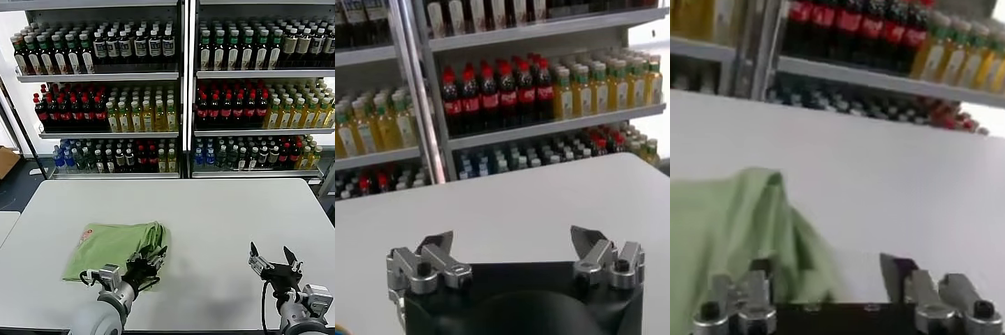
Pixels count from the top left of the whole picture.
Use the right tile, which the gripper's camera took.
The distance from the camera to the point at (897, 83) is 1.21 metres.
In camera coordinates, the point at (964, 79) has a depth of 1.32 metres.
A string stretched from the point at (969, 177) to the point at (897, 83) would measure 0.71 metres.
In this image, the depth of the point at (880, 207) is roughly 0.41 metres.
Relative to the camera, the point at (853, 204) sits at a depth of 0.40 metres.
